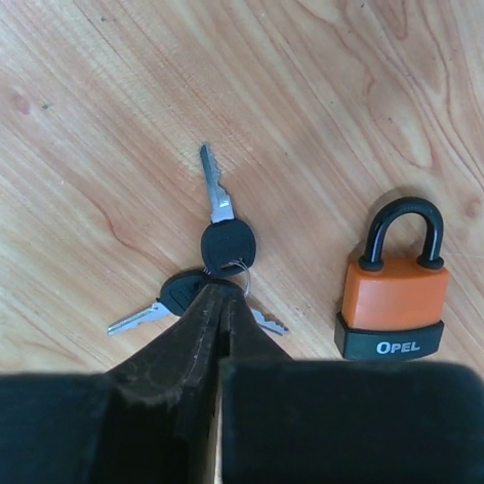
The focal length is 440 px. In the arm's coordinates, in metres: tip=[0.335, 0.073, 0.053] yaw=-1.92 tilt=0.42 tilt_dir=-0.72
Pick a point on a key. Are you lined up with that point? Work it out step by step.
Key: at (228, 243)
Where the gripper would land: (213, 251)
Offset right in the image ≈ 0.006 m
Offset up in the image ≈ 0.002 m
Image right, in the arm's axes = (cos(yaw), sin(yaw)) = (cos(-1.92), sin(-1.92)) = (-0.342, -0.940)
Image up, in the arm's axes = (-sin(yaw), cos(yaw)) = (0.940, -0.342)
Move = offset right × image right + offset up × image up = 0.006 × (-0.342, -0.940) + 0.002 × (0.940, -0.342) = (0.000, -0.006) m
Goal = tip + move = (0.335, 0.073) + (0.000, -0.006) = (0.335, 0.067) m
Length of the move = √(0.000² + (-0.006)²) = 0.006 m
Lined up (within 0.02 m)? 0.006 < 0.02, so yes
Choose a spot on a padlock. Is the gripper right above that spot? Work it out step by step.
Padlock: at (388, 320)
Where the gripper would land: (213, 251)
Offset right in the image ≈ 0.071 m
Offset up in the image ≈ -0.033 m
Image right, in the arm's axes = (cos(yaw), sin(yaw)) = (cos(-1.92), sin(-1.92)) = (-0.342, -0.940)
Image up, in the arm's axes = (-sin(yaw), cos(yaw)) = (0.940, -0.342)
Move = offset right × image right + offset up × image up = 0.071 × (-0.342, -0.940) + (-0.033) × (0.940, -0.342) = (-0.055, -0.055) m
Goal = tip + move = (0.335, 0.073) + (-0.055, -0.055) = (0.280, 0.018) m
Length of the move = √((-0.055)² + (-0.055)²) = 0.078 m
Lined up (within 0.02 m)? 0.078 ≥ 0.02, so no
